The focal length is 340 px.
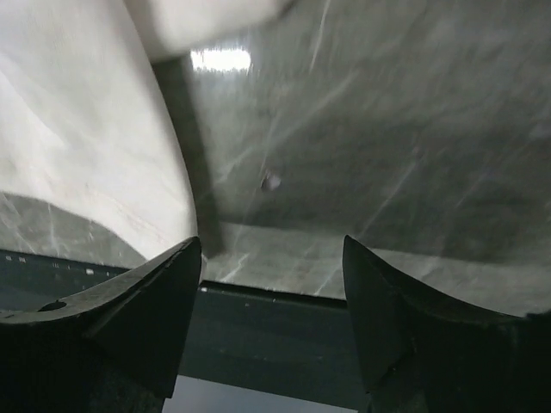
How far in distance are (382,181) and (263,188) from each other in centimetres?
5.0

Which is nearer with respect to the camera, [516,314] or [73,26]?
[73,26]

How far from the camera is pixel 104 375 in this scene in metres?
0.071

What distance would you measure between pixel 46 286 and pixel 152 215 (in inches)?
5.66

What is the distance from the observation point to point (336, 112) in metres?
0.120

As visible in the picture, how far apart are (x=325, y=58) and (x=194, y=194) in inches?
3.36

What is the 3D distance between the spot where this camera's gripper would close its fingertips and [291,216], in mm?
17

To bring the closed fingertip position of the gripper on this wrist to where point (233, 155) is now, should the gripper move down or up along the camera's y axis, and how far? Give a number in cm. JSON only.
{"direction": "up", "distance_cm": 3.9}

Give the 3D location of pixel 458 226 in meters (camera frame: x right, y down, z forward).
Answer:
(0.072, 0.009, 0.139)

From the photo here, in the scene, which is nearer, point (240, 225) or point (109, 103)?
point (109, 103)

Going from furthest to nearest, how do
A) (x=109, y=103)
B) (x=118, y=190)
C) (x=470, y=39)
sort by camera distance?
1. (x=118, y=190)
2. (x=109, y=103)
3. (x=470, y=39)

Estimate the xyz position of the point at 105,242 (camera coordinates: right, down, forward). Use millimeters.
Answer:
(-103, 22, 196)

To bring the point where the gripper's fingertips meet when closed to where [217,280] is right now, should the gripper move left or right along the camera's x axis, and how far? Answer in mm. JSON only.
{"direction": "left", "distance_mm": 32}

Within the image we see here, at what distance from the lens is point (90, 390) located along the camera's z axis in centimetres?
6.9

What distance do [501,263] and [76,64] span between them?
0.182 m

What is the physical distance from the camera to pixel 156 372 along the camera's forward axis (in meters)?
0.099

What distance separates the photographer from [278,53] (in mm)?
112

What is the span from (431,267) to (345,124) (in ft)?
0.264

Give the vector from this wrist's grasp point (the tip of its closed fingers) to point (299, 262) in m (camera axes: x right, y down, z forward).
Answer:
(0.014, 0.011, 0.022)

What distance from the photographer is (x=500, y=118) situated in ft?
0.360

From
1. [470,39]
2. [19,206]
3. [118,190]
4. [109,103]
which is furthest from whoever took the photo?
[19,206]

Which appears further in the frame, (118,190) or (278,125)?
(118,190)

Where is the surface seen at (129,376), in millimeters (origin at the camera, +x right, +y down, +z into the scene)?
(-38, 42, 82)

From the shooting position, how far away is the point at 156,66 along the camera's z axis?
124mm

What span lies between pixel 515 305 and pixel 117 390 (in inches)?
6.66

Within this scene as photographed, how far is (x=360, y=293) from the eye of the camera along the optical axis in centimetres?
11.4

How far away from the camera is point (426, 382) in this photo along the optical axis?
64mm
